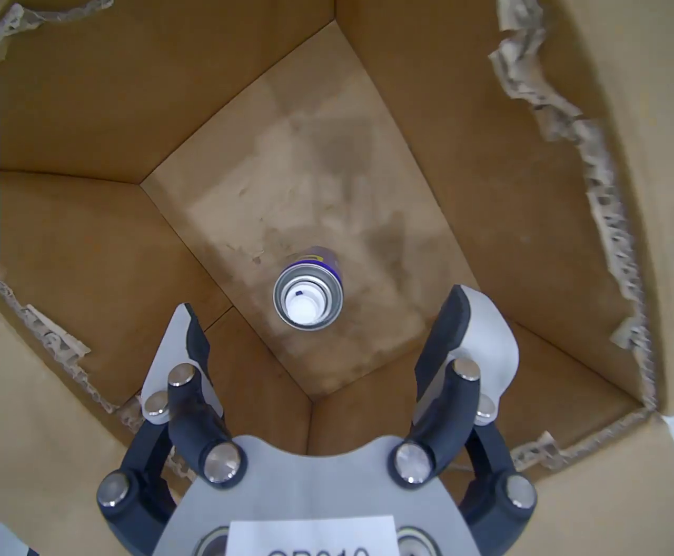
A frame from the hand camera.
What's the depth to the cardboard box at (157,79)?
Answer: 13.9 centimeters
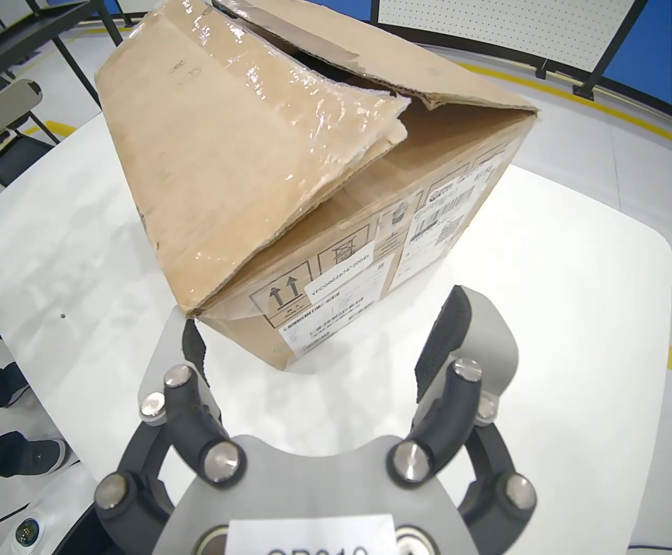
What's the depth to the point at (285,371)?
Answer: 25.2 centimeters
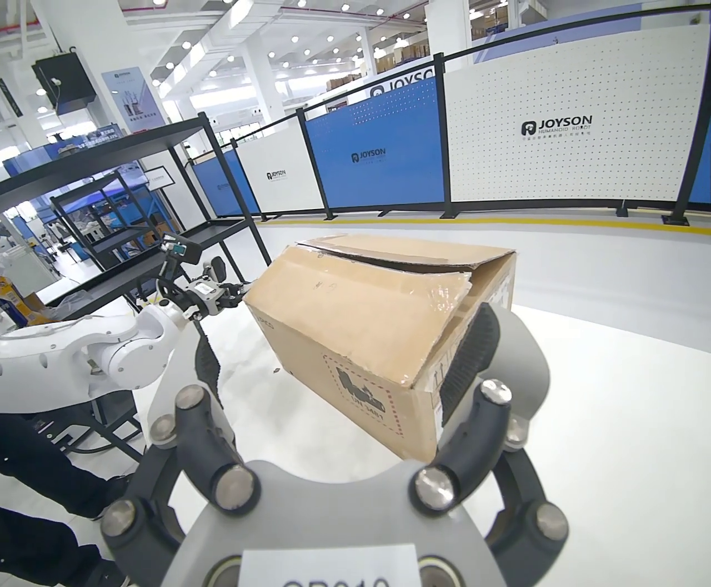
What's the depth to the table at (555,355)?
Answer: 36.8 centimeters
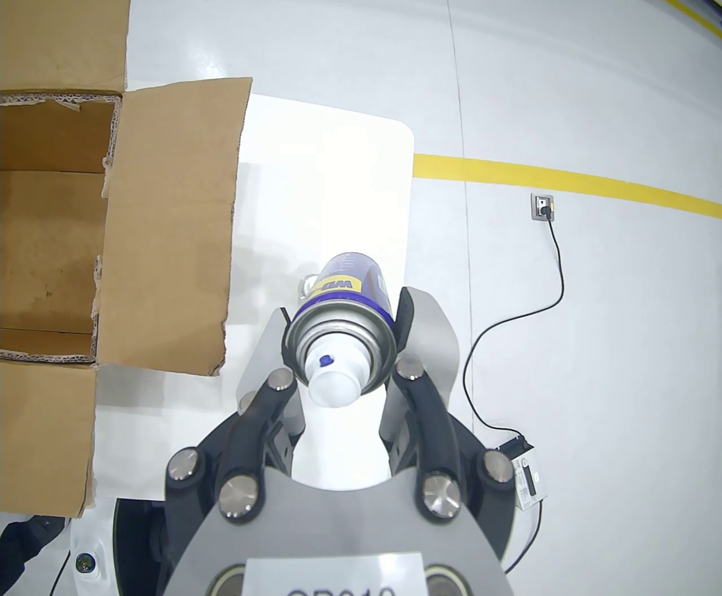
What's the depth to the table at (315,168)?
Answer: 40.6 centimeters
